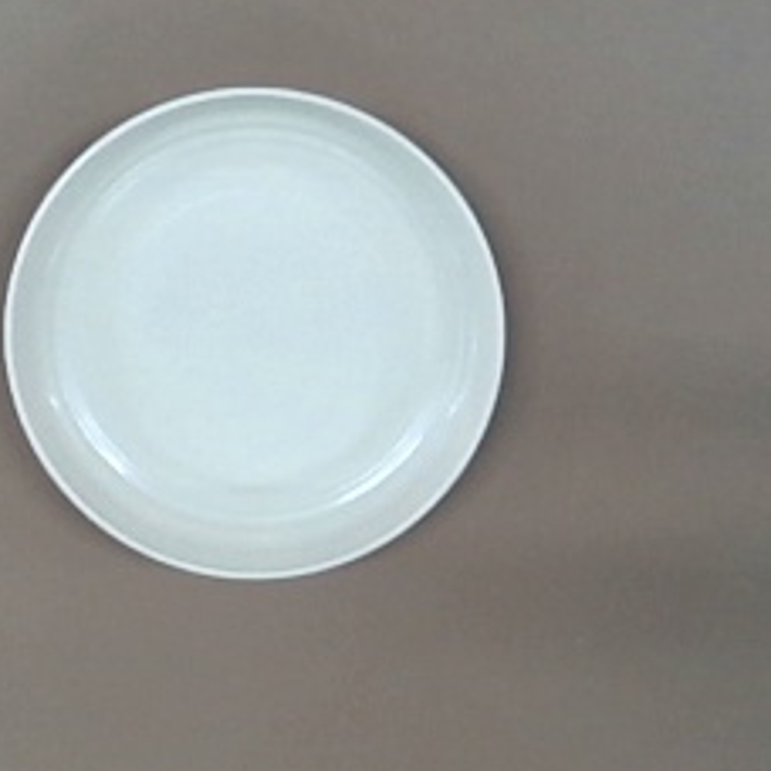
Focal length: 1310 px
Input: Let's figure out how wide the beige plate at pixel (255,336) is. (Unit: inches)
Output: 7.9 in
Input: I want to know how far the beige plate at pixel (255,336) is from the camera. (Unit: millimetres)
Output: 538 mm
